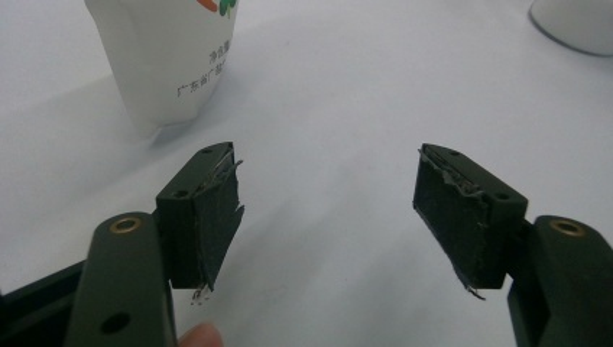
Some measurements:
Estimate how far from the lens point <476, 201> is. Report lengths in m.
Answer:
0.075 m
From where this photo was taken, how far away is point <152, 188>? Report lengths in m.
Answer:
0.133 m
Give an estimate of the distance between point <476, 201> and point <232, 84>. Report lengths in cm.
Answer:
14.1 cm
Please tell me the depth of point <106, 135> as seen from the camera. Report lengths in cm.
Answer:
14.6 cm
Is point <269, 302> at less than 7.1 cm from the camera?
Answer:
no
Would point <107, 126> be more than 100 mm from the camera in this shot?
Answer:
yes
